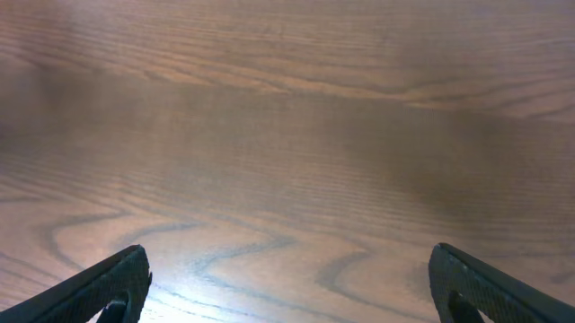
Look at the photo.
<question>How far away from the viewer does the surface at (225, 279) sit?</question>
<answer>31.0 cm</answer>
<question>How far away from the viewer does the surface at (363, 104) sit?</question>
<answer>35.9 cm</answer>
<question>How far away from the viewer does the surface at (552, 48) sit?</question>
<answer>36.1 cm</answer>
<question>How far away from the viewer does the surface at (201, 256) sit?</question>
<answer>31.9 cm</answer>
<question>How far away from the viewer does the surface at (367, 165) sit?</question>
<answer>33.5 cm</answer>
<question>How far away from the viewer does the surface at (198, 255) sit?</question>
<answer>32.0 cm</answer>
